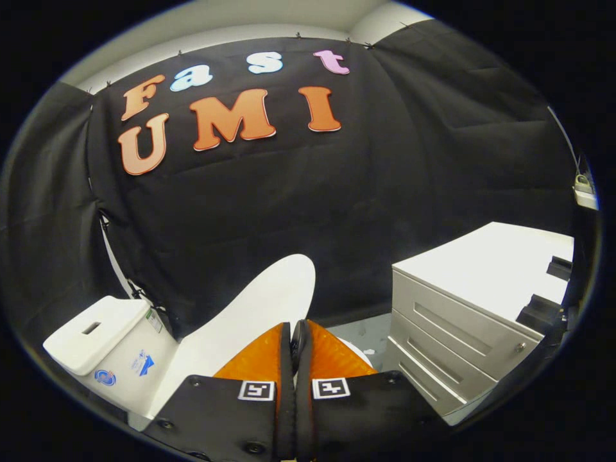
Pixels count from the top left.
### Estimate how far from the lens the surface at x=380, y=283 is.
122.0 cm

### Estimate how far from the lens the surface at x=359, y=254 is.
114.2 cm

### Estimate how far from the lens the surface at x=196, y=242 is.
98.5 cm

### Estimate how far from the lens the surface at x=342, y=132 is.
96.1 cm

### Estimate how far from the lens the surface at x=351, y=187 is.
103.5 cm

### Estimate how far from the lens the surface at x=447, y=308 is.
29.4 cm

